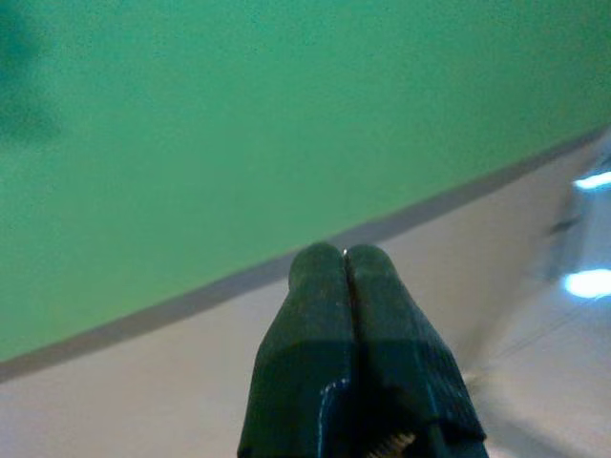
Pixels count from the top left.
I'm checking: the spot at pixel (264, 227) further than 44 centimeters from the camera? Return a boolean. false
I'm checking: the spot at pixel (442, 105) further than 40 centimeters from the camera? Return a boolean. false
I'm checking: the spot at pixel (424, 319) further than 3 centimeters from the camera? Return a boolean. true
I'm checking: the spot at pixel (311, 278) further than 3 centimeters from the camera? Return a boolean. true
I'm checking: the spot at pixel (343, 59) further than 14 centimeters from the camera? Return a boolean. true
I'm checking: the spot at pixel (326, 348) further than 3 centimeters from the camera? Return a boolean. true
